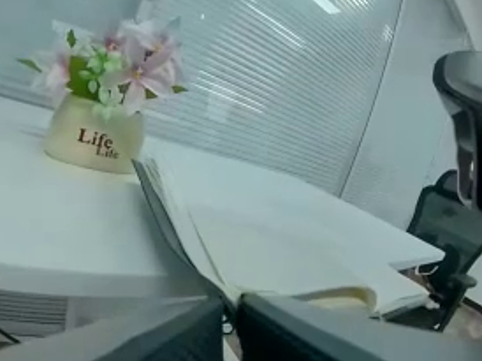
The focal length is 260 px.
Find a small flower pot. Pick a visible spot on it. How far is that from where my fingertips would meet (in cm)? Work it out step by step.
Where the fingertips would meet: at (245, 287), depth ≈ 11.0 cm
Small flower pot: at (87, 139), depth ≈ 28.2 cm
Ahead = object depth − fingertip depth = 28.2 − 11.0 = 17.2 cm
Right of the fingertips ≈ -16.7 cm
Down from the fingertips ≈ -8.3 cm
Straight-line distance = √(ahead² + right² + down²) = √(17.2² + (-16.7)² + (-8.3)²) = 25.4 cm
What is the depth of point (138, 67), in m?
0.245
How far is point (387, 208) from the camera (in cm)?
155.6
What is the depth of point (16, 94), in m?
0.557
